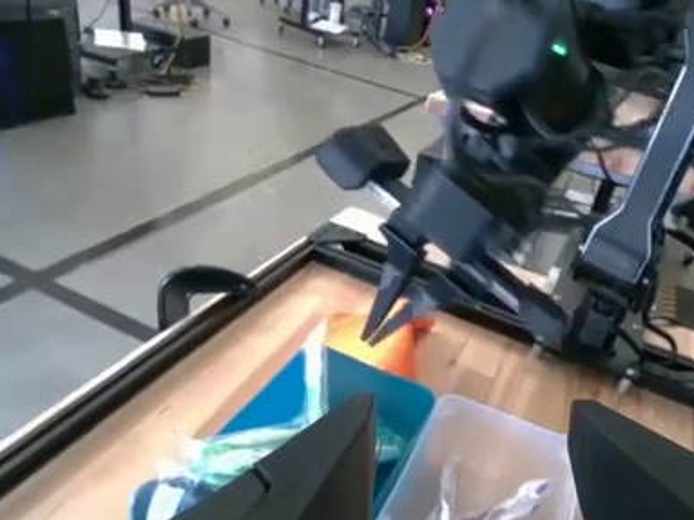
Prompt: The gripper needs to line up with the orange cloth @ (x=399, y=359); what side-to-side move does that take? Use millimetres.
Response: left: 31

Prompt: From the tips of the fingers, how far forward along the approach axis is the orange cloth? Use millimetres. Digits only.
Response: 415

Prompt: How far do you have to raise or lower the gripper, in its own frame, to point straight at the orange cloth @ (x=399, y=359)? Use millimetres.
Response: down: 159

